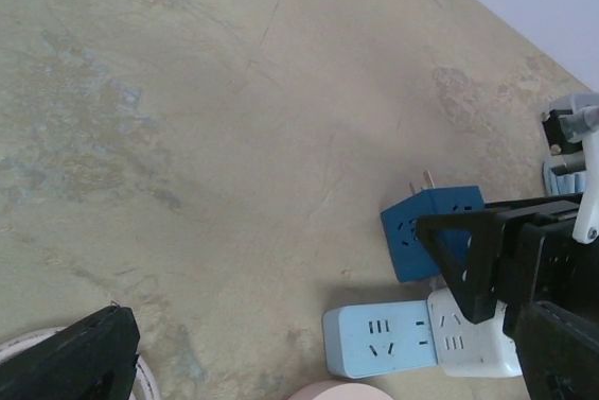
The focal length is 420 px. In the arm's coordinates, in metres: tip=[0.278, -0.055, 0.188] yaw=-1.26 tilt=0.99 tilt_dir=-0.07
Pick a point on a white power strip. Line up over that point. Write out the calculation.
White power strip: pixel (471, 349)
Spot straight below the gripper: (179, 357)
Gap right in the image ≈ 0.164 m
Gap up in the image ≈ 0.003 m
Image right, in the arm's axes = (cos(yaw), sin(yaw)) = (cos(-1.26), sin(-1.26)) = (0.306, -0.952)
Image up, in the arm's axes = (-sin(yaw), cos(yaw)) = (0.952, 0.306)
Move = gap right * image right + gap up * image up = 0.164 * (0.306, -0.952) + 0.003 * (0.952, 0.306) = (0.053, -0.155) m
Goal = tip + move = (0.278, -0.055) + (0.053, -0.155) = (0.331, -0.210) m
Length of the move = sqrt(0.053^2 + (-0.155)^2) = 0.164 m
Lined up already (within 0.02 m)? 0.164 >= 0.02, so no
